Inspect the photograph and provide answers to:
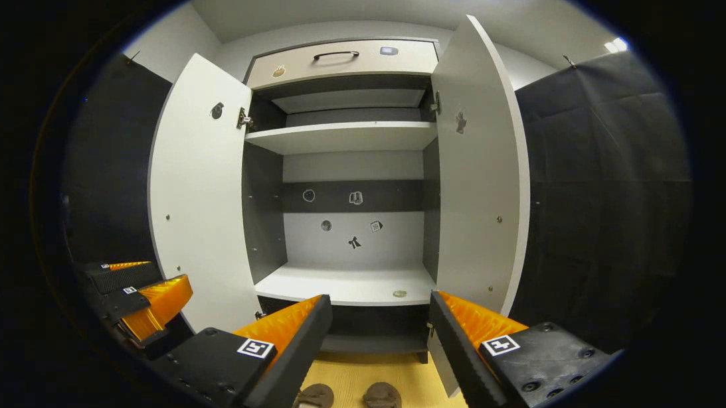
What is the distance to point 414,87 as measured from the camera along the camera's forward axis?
0.48 m

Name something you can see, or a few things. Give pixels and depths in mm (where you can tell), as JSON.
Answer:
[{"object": "white two-door shoe cabinet", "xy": [349, 282], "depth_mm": 574}, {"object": "yellow wooden floor", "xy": [415, 375]}]

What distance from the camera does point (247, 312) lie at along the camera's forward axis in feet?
1.36

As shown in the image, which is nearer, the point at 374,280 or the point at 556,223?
the point at 374,280

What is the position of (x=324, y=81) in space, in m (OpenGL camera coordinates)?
(-0.100, 0.340, -0.440)

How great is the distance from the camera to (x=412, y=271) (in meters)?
0.64

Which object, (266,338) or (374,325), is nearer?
(266,338)

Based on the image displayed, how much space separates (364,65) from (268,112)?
0.33 meters

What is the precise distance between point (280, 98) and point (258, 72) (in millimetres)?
133

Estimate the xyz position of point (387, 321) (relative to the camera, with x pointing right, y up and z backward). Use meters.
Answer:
(0.077, -0.458, -0.625)

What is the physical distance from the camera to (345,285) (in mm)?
558

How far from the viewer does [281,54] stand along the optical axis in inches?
15.98

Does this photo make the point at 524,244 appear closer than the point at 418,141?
Yes

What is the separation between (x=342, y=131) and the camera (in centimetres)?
46.9

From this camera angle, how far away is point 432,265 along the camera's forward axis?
57.7cm

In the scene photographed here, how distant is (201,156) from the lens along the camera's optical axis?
30.8 cm

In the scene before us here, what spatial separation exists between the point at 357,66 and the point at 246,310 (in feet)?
2.38

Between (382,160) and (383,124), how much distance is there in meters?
0.28
